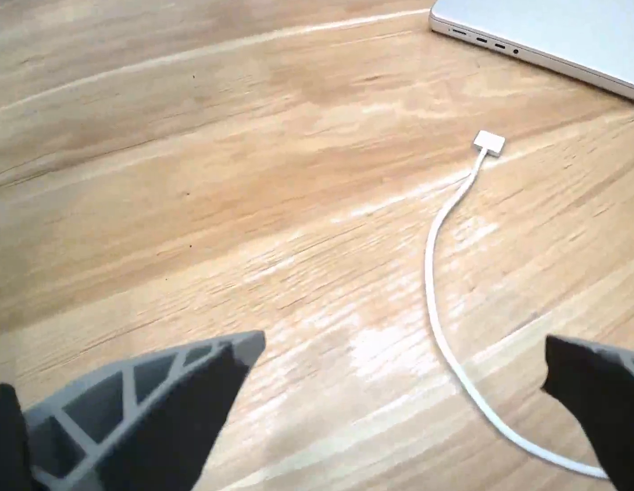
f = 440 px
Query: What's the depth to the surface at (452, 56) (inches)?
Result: The depth is 12.1 inches.
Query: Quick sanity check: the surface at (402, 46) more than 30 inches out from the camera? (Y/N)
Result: N
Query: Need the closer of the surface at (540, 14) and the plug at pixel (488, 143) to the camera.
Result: Closer: the plug at pixel (488, 143)
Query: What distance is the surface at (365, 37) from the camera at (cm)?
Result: Depth: 31.8 centimeters.
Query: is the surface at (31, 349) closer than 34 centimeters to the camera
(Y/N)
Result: Y
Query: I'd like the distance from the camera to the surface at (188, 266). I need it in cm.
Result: Maybe 21.4 centimeters.
